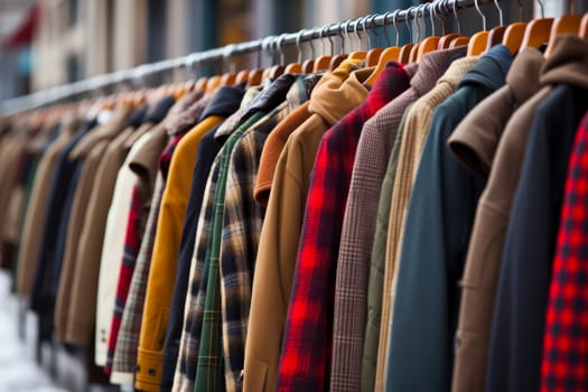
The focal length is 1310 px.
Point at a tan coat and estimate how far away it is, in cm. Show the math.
Position in the image: (76, 222)
Edges: (61, 341), (114, 112)
Apparent span = √((114 − 61)² + (341 − 112)²) = 235 px
Physical span ≈ 78.4 cm
Depth = focal length × physical span ÷ apparent span = 1310 × 78.4 ÷ 235 = 437.0 cm
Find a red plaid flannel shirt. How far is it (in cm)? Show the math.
Position in the image: (124, 271)
Edges: (106, 372), (136, 186)
Apparent span = √((136 − 106)² + (372 − 186)²) = 188 px
Physical span ≈ 55.2 cm
Depth = focal length × physical span ÷ apparent span = 1310 × 55.2 ÷ 188 = 384.6 cm
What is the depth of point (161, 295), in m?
3.58
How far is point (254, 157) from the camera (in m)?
3.27
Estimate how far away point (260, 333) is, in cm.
308.1
